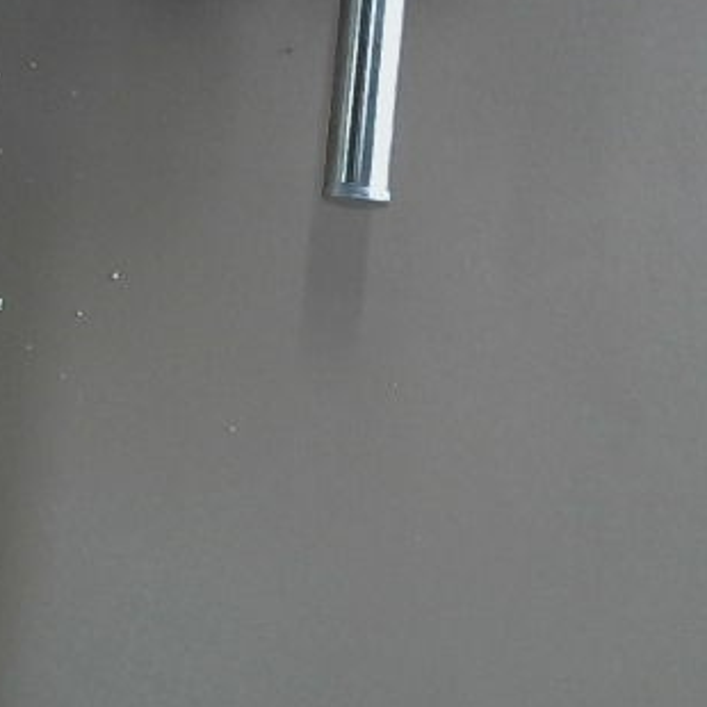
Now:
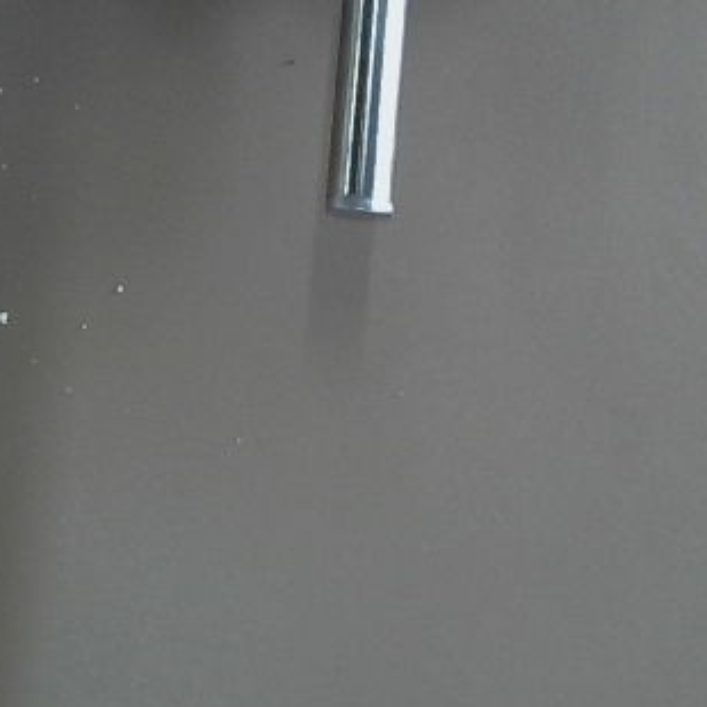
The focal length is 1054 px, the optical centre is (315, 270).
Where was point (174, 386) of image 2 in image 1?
[168, 373]
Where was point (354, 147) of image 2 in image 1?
[352, 134]
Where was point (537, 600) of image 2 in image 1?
[529, 592]
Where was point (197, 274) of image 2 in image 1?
[193, 262]
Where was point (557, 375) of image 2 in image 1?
[552, 366]
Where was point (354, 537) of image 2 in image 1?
[347, 526]
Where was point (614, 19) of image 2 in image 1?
[613, 11]
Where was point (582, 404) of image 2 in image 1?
[577, 396]
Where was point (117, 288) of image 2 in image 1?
[112, 274]
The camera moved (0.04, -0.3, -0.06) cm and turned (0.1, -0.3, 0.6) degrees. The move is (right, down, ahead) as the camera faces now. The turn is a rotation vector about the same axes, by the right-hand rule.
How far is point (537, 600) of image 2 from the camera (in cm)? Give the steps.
In image 1: (529, 592)
Lens distortion: small
Without the rotation = (529, 592) rotated by (-0.1, 0.3, -0.6) degrees = (538, 592)
Disparity in y = 592 − 600 = -8 px, too small to triangulate
Estimated depth ≈ 34.9 cm
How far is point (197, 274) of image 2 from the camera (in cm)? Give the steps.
In image 1: (193, 262)
Lens distortion: small
Without the rotation = (193, 262) rotated by (-0.1, 0.3, -0.6) degrees = (199, 265)
Disparity in y = 265 − 274 = -9 px, too small to triangulate
Estimated depth ≈ 33.7 cm
